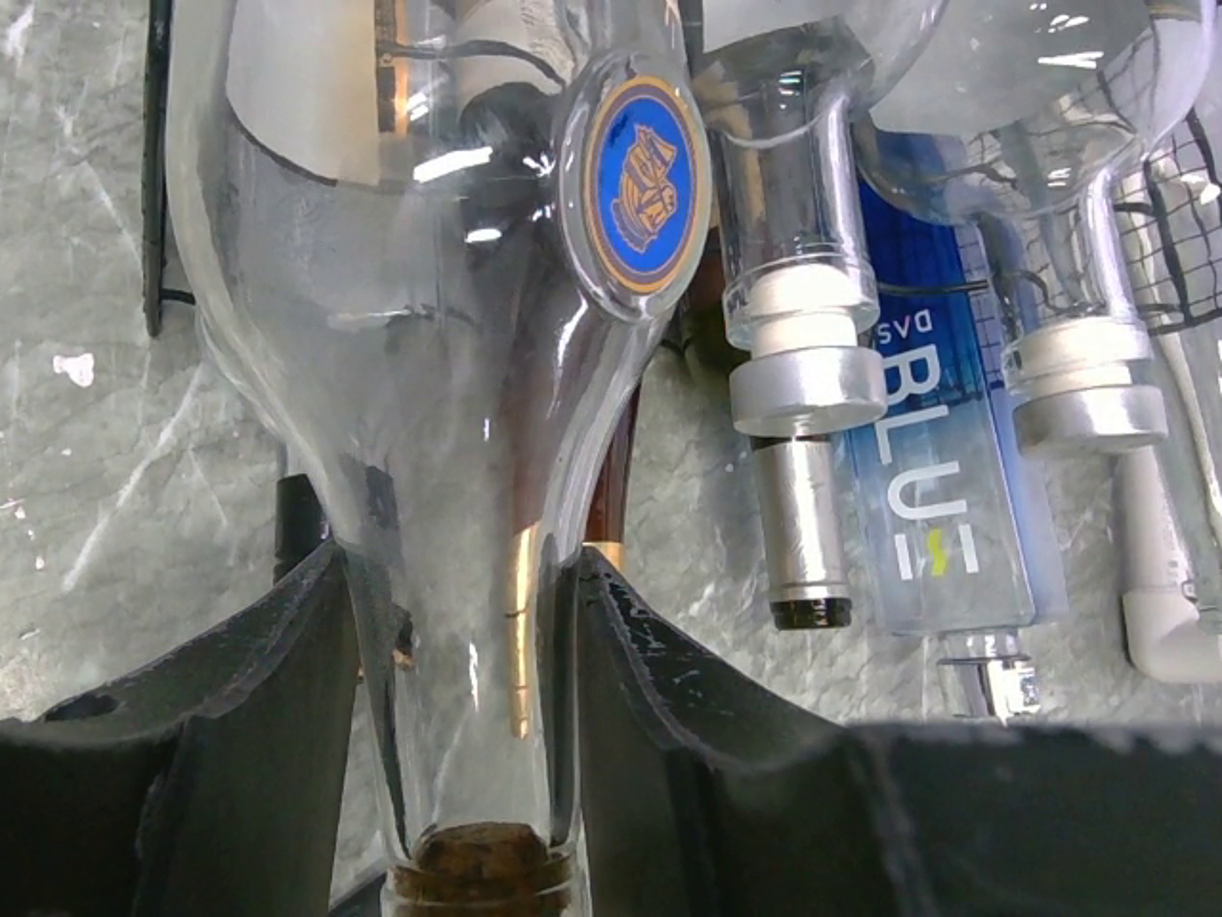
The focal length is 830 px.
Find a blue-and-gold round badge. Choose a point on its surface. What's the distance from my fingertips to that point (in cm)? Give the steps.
Where the fingertips would meet: at (469, 561), depth ≈ 14.9 cm
Blue-and-gold round badge: at (638, 191), depth ≈ 11.0 cm
Ahead = object depth - fingertip depth = 11.0 - 14.9 = -3.9 cm
Right of the fingertips ≈ 2.4 cm
Down from the fingertips ≈ -5.4 cm
Distance = √(ahead² + right² + down²) = √((-3.9)² + 2.4² + (-5.4)²) = 7.1 cm
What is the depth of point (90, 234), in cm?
27.0
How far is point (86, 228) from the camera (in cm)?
26.9
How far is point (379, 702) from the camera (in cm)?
11.9
